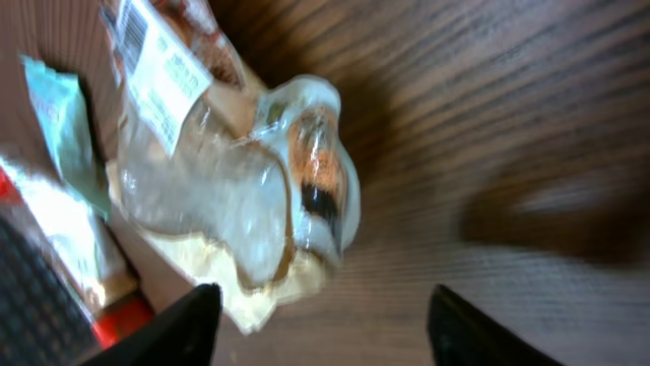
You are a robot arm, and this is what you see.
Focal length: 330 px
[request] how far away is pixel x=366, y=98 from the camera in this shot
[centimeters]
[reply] 10.4 cm
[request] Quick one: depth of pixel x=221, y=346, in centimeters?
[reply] 29.8 cm
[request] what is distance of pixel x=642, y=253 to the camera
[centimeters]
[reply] 7.6 cm
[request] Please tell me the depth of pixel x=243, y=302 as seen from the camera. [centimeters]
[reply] 20.0 cm
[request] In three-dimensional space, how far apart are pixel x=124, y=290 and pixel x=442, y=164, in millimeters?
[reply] 408 mm
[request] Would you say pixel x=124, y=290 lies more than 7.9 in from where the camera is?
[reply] Yes
